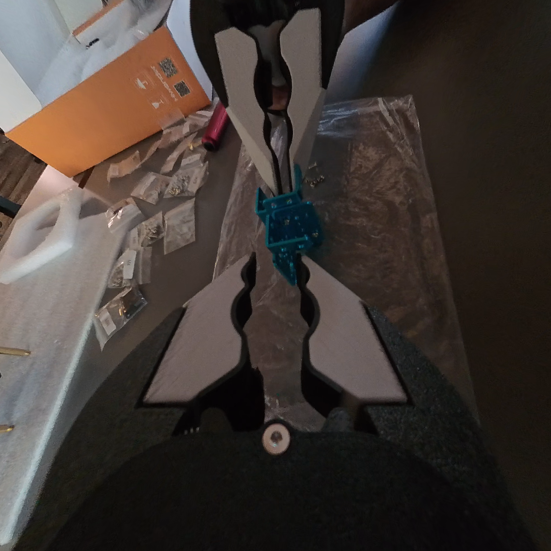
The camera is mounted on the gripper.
The spot at pixel column 379, row 371 lies at roughly 7 cm from the camera.
Between the spot at pixel column 515, row 499 and the spot at pixel column 121, row 384, the distance is 16 cm.
Relative to the camera, the spot at pixel column 527, row 159 sits at a depth of 16 cm.
Between the spot at pixel column 323, row 21 and the spot at pixel column 455, row 152, the one lying at greater depth is the spot at pixel column 455, row 152.
